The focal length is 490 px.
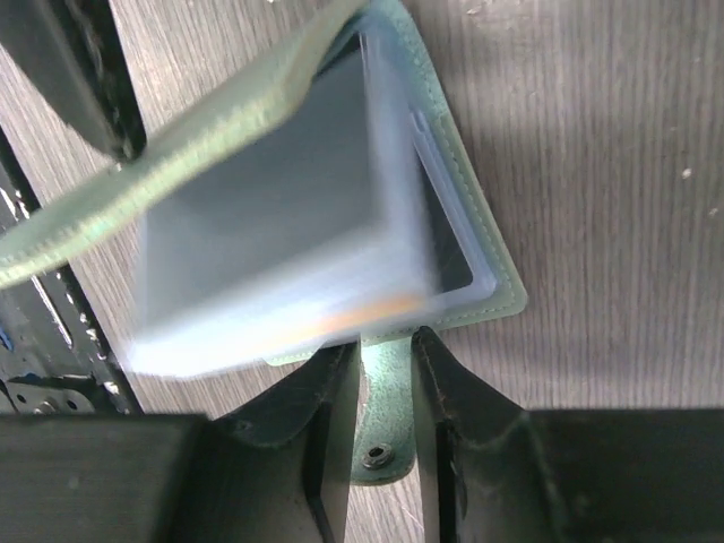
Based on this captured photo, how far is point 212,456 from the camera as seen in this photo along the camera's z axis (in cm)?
4.1

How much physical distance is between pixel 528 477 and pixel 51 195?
0.705ft

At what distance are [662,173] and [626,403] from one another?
0.071m

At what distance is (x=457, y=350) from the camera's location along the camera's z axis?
157mm

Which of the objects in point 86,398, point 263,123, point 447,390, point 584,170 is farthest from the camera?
point 86,398

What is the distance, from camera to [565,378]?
0.479 feet

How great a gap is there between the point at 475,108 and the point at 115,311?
6.90 inches

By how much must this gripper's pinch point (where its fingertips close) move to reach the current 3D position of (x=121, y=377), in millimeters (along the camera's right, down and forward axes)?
(-122, 31, 92)

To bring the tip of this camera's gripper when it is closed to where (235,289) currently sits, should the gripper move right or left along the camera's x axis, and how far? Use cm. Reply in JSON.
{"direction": "left", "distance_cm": 3.1}

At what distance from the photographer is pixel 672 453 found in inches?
1.20

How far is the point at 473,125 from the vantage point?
12.3cm

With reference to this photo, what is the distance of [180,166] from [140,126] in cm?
2.1

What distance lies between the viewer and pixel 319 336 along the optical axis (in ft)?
0.350

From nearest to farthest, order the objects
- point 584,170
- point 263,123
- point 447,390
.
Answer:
point 263,123, point 447,390, point 584,170

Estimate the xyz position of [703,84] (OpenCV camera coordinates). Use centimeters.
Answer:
(7.4, -4.0, 10.1)

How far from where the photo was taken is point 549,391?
5.93 inches

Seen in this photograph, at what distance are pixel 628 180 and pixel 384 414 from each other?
88 mm

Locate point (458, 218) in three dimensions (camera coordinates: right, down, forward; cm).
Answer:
(2.6, -1.4, 13.1)

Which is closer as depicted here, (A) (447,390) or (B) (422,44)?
(A) (447,390)

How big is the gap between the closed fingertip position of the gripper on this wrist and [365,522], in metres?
0.117

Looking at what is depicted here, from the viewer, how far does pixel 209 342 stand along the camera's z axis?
106 mm

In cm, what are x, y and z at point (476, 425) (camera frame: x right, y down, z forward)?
(1.7, 2.3, 7.3)

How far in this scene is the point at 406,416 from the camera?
13.5 cm

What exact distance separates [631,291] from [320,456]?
96 millimetres

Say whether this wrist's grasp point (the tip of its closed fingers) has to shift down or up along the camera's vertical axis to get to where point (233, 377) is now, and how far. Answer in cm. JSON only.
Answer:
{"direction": "down", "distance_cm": 2.4}

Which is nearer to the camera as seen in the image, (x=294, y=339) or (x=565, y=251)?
(x=294, y=339)
